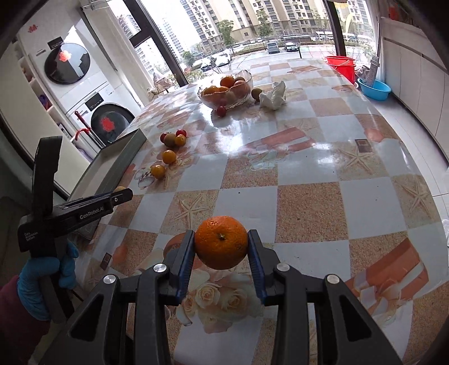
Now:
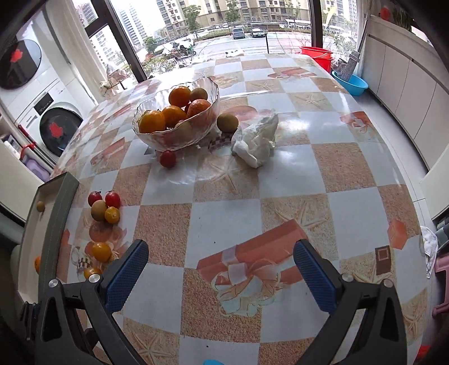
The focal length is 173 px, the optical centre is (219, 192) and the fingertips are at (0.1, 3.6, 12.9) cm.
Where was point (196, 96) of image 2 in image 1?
[238, 79]
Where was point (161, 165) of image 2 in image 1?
[217, 116]
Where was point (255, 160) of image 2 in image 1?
[271, 102]
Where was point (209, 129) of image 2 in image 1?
[246, 97]
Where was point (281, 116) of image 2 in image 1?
[291, 90]
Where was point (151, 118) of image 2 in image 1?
[211, 89]
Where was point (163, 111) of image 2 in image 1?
[218, 87]
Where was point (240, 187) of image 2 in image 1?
[265, 118]
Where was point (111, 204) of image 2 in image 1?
[181, 133]
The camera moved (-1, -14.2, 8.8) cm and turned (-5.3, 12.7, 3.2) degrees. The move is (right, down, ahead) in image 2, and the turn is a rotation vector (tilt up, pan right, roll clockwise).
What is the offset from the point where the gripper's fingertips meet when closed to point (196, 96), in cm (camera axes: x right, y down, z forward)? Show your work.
Same point in image 1: (238, 79)
Lens distortion: too large to triangulate
Depth by eye ≈ 21.5 cm
Right of the camera ≈ -3.3 cm
Down from the camera ≈ -13.4 cm
From the fingertips = (right, down, depth) - fingertips = (-3.3, -13.4, 21.5) - (0.1, 3.6, 12.9) = (-3.4, -17.0, 8.6) cm
Is that point where the fingertips would close? no
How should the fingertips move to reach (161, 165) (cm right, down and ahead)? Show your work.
Same point in image 1: (217, 116)
Lens distortion: too large to triangulate
Depth by eye ≈ 20.8 cm
Right of the camera ≈ -7.3 cm
Down from the camera ≈ -3.3 cm
From the fingertips = (right, down, depth) - fingertips = (-7.3, -3.3, 20.8) - (0.1, 3.6, 12.9) = (-7.4, -6.9, 7.9) cm
Is that point where the fingertips would close? no
